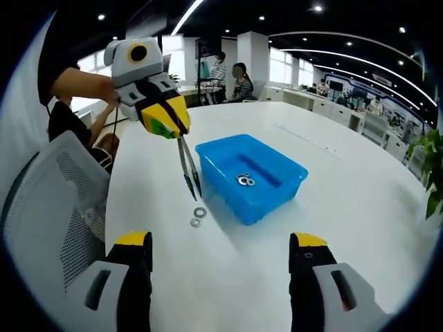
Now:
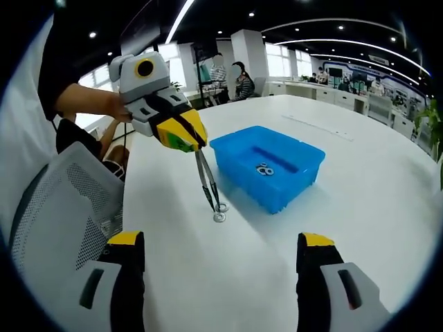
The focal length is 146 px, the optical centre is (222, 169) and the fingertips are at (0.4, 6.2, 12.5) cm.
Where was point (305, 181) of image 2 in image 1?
[284, 196]
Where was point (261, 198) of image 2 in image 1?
[237, 208]
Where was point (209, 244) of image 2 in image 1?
[184, 247]
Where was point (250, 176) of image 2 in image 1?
[230, 186]
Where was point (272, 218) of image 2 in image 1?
[246, 229]
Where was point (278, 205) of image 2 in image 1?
[253, 217]
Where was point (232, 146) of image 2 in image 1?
[217, 153]
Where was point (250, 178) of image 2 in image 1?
[229, 187]
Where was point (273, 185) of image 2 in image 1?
[248, 199]
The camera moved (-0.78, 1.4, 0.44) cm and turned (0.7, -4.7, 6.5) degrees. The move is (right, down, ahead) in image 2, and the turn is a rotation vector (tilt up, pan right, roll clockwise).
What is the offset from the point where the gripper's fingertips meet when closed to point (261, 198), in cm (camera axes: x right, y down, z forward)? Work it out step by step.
In image 1: (237, 208)
Lens distortion: small
Corrected for the turn = (237, 208) rotated by (-0.7, 4.7, -6.5) degrees = (254, 208)
Shift in y = 208 − 198 = 10 px
Pixels from centre = 208 − 169 = 39 px
Depth = (focal length × move down − pixels from centre × move ahead) / shift = (146 × 1.4 − 39 × 0.44) / 10 = (204.4 − 17.16) / 10 = 187.24 / 10 = 18.7 cm
Right of the camera ≈ 5.2 cm
Down from the camera ≈ 3.9 cm
Offset = (right, down, depth) − fingertips = (5.2, 3.9, 18.7) − (0.4, 6.2, 12.5) = (4.8, -2.3, 6.2) cm
Between the fingers? no
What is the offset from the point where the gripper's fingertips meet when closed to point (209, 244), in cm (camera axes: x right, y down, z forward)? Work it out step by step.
In image 1: (184, 247)
Lens distortion: too large to triangulate
Estimated depth ≈ 15.4 cm
Right of the camera ≈ -1.5 cm
Down from the camera ≈ 8.8 cm
Offset = (right, down, depth) − fingertips = (-1.5, 8.8, 15.4) − (0.4, 6.2, 12.5) = (-1.9, 2.6, 2.9) cm
Between the fingers? no
